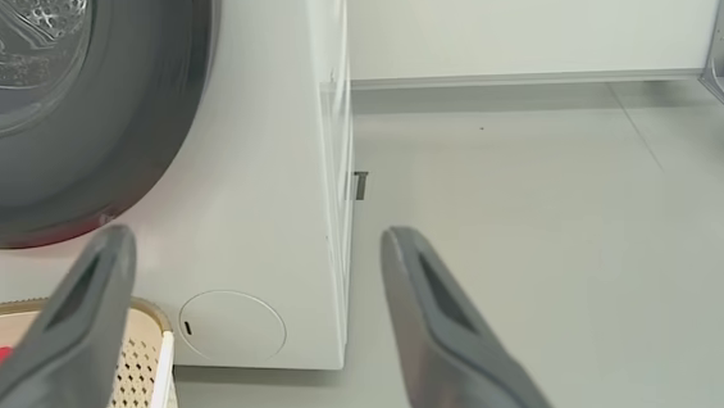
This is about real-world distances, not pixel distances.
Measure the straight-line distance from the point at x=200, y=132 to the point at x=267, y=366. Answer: About 27.3 centimeters apart.
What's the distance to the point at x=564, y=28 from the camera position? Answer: 106.6 centimeters, roughly.
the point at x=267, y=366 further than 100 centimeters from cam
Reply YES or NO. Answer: NO
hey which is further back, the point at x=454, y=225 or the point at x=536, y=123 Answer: Farther: the point at x=536, y=123
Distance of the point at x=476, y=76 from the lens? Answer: I'd say 111.5 centimeters.
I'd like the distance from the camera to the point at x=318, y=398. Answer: Close to 64.3 centimeters.
